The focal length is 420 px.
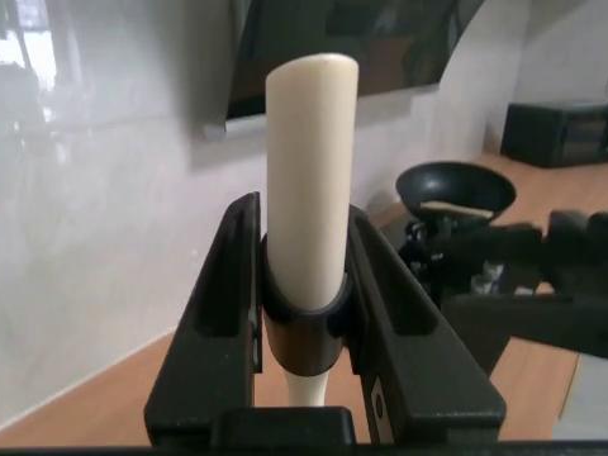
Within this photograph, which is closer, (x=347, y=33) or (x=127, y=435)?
(x=127, y=435)

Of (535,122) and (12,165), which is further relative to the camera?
(535,122)

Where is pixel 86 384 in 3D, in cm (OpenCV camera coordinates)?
(-34.6, 24.9, 62.2)

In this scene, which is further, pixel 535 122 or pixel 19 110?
pixel 535 122

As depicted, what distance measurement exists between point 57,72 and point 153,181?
0.734 feet

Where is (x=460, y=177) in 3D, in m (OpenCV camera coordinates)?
(0.409, -0.132, 1.128)

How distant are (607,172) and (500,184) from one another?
0.713m

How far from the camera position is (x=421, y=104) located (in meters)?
1.225

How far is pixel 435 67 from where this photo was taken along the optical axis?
1.081 m

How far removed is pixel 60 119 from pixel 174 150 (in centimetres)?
20.1

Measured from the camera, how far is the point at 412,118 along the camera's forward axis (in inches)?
47.62

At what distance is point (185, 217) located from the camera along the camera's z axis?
77.2 cm

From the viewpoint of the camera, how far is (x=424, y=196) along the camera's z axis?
112.1 centimetres

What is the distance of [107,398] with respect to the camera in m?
0.598

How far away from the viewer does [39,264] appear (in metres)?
0.566

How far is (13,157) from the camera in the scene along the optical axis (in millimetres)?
502

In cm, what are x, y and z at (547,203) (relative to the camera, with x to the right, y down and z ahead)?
(70.0, -7.1, 124.8)

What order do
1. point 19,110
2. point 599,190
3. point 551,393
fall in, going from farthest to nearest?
point 599,190, point 551,393, point 19,110

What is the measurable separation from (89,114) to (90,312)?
32.0 centimetres

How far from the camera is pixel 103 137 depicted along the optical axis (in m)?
0.596

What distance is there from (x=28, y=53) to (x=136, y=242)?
1.066ft

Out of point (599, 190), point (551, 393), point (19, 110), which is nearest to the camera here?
point (19, 110)

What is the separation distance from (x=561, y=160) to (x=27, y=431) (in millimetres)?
1738
